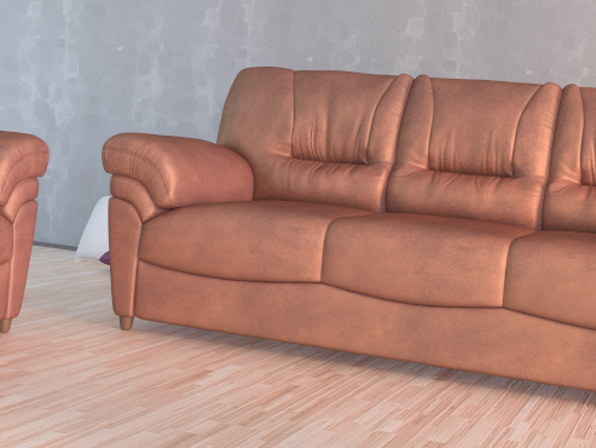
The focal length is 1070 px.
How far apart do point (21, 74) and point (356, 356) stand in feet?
10.0

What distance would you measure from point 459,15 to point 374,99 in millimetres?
1088

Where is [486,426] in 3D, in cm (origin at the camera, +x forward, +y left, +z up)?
(274, -48, -51)

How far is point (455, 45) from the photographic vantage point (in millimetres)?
4876

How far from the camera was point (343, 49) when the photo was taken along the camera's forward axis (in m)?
5.07

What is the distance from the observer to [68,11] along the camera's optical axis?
221 inches

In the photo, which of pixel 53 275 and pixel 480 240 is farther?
pixel 53 275

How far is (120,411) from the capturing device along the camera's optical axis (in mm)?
2588

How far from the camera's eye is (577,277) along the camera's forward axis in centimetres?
301

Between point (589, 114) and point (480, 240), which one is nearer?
point (480, 240)

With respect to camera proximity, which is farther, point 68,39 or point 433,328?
point 68,39

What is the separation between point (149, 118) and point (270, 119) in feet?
4.96

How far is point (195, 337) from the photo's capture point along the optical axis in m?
3.58

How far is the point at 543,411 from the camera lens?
9.71ft

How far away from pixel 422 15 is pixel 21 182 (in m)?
2.30

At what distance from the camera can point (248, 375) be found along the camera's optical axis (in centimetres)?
308

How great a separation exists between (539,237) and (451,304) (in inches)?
12.9

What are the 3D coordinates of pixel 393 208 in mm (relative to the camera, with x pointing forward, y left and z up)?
(3834, -341, 55)

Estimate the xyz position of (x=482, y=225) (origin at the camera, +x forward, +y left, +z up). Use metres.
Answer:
(3.42, -0.59, 0.00)

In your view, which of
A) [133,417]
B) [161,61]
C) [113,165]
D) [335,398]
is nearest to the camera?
[133,417]

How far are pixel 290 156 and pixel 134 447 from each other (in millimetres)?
1962

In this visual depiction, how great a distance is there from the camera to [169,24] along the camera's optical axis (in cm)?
539

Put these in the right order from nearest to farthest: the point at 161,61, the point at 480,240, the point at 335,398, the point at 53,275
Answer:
1. the point at 335,398
2. the point at 480,240
3. the point at 53,275
4. the point at 161,61
